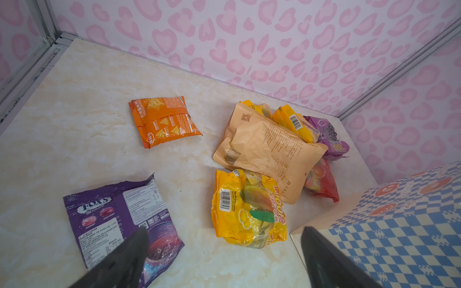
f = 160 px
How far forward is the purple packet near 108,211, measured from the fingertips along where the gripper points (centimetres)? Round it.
I'd say 13 centimetres.
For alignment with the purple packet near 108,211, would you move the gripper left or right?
Going by the photo, left.
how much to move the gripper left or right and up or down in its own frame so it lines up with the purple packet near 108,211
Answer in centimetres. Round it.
Go 18 centimetres left and 12 centimetres down.
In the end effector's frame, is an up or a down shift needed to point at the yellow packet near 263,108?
Move the gripper down.
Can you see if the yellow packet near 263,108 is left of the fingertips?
No.
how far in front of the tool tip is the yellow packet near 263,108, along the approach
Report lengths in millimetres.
397 millimetres forward.
